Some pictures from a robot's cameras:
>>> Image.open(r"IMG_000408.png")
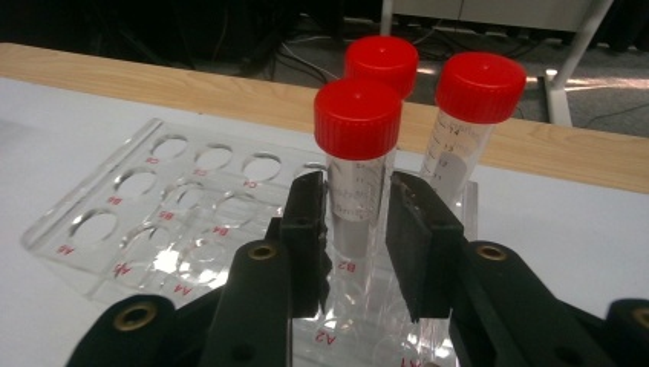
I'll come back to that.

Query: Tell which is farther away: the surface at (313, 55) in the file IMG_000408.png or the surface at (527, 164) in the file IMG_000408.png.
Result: the surface at (313, 55) in the file IMG_000408.png
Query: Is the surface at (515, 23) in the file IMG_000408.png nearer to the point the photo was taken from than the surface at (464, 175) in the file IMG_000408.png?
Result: no
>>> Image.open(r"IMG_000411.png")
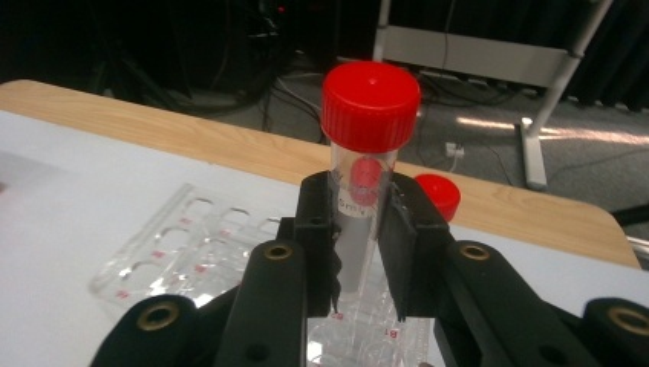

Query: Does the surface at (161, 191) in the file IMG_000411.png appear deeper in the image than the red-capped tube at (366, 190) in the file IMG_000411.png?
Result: yes
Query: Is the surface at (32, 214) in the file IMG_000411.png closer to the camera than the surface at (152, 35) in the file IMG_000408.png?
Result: yes
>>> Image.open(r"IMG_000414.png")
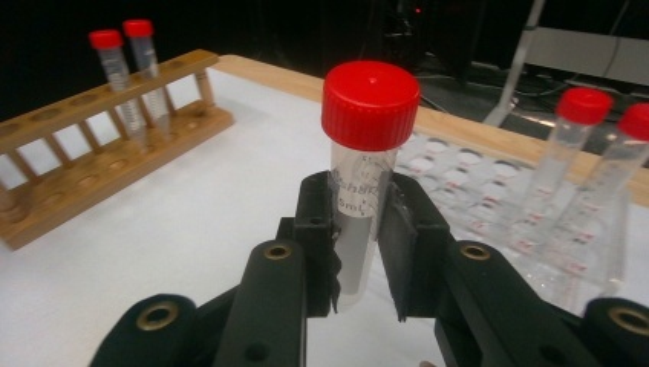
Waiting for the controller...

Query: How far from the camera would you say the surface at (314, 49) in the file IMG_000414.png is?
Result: 1.526 m
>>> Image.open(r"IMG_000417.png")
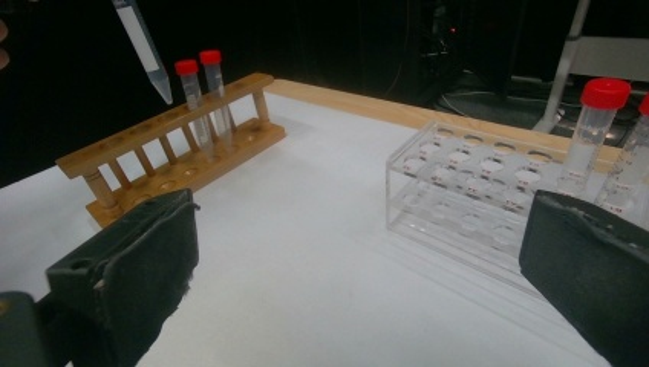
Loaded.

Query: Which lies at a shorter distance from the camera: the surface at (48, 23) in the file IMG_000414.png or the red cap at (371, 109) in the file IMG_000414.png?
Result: the red cap at (371, 109) in the file IMG_000414.png
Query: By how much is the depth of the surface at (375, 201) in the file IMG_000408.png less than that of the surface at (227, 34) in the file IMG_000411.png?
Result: 1.276 m
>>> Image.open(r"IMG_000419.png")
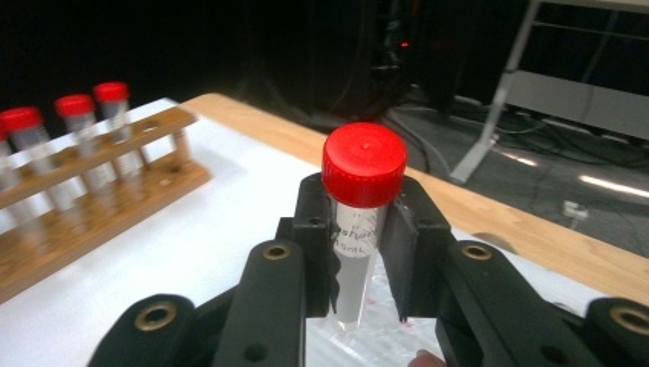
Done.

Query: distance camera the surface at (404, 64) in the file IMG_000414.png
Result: 1.871 m
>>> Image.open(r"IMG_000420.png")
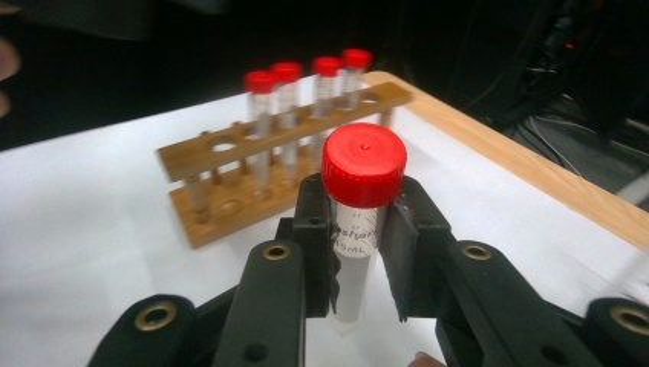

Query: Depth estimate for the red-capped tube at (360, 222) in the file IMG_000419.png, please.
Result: 0.077 m
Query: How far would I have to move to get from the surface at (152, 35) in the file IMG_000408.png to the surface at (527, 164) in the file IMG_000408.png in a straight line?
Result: 1.477 m
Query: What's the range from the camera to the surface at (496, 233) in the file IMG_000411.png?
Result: 0.308 m
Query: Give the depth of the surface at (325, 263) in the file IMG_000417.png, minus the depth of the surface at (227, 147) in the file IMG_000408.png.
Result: 0.120 m
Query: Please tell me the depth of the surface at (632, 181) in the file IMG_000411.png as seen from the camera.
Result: 1.313 m
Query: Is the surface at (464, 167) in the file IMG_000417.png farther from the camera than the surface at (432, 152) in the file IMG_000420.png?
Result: no
